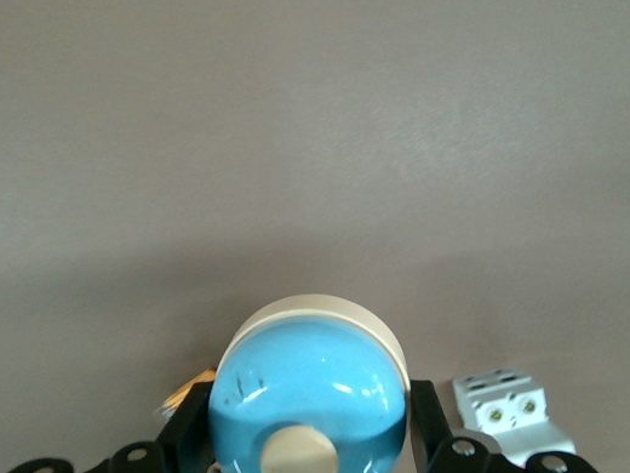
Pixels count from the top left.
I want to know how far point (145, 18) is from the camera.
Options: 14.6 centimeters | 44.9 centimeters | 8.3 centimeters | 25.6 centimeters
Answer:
25.6 centimeters
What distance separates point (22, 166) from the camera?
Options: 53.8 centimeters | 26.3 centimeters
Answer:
26.3 centimeters
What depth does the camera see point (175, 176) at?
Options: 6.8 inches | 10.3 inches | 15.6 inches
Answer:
10.3 inches
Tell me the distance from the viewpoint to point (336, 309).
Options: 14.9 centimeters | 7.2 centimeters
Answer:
14.9 centimeters
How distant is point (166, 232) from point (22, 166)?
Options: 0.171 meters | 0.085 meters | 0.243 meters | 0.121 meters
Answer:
0.085 meters
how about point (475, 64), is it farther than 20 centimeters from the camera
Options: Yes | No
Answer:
Yes
